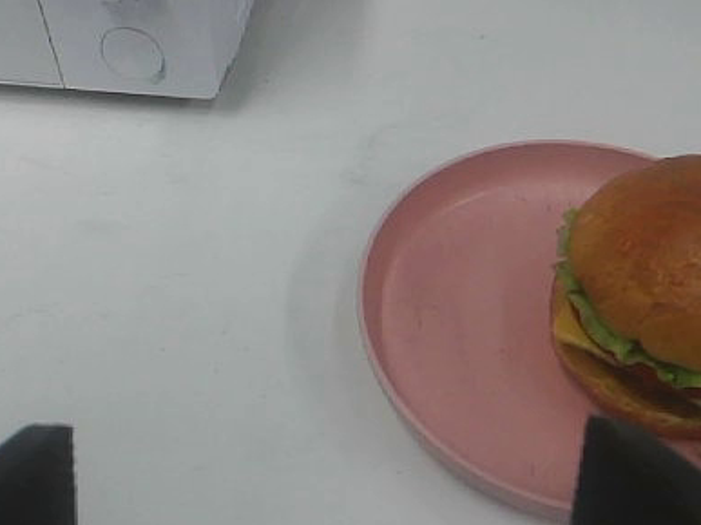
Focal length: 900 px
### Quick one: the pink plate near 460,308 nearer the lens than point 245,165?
Yes

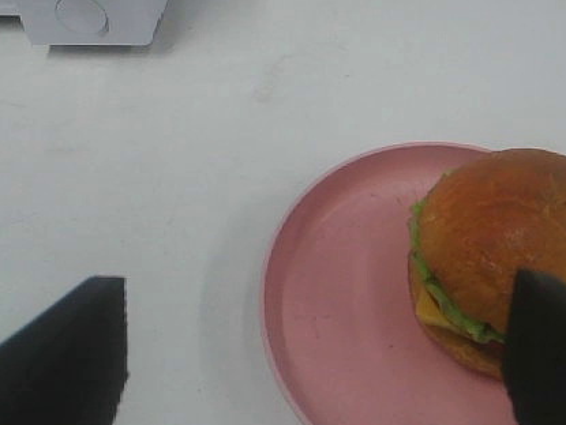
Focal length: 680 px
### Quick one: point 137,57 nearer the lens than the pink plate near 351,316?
No

